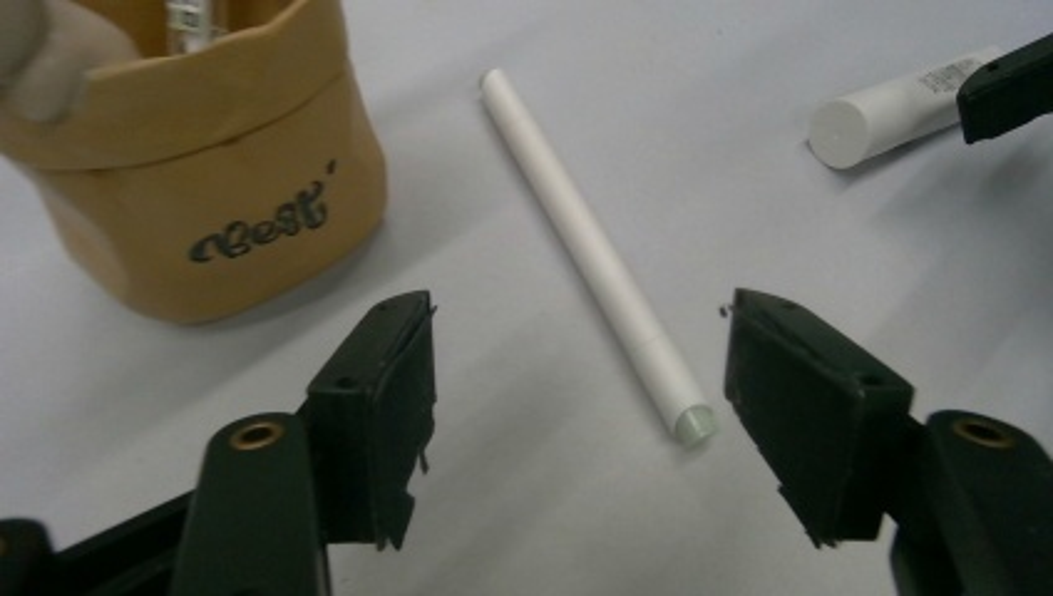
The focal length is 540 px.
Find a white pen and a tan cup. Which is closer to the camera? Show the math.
White pen: pixel (597, 254), depth ~ 16.0 cm
Tan cup: pixel (204, 175), depth ~ 11.0 cm
Depths: 11.0 < 16.0
Closer to the camera: tan cup
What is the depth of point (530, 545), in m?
0.13
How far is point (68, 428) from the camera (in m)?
0.14
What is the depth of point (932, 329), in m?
0.17
